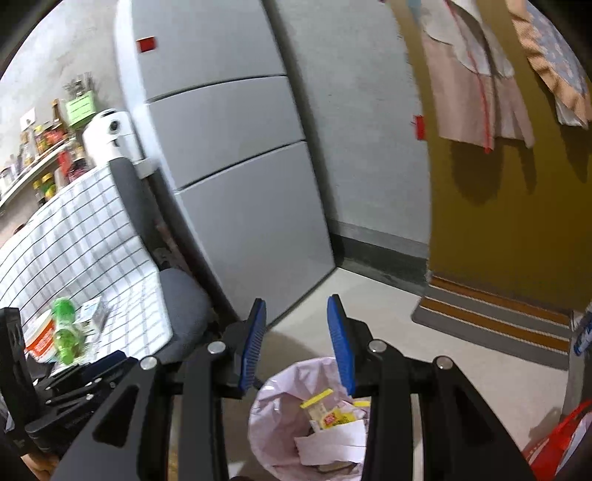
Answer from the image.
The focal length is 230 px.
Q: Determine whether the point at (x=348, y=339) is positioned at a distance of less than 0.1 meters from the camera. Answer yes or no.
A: Yes
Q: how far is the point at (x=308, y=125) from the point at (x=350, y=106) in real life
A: Around 21.0 centimeters
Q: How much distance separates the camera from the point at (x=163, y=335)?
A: Around 27.9 centimeters
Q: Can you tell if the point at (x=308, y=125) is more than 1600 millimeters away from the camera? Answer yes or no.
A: No
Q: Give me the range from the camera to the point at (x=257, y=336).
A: Around 9.9 centimeters
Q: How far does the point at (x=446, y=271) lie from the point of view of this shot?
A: Around 68.7 centimeters
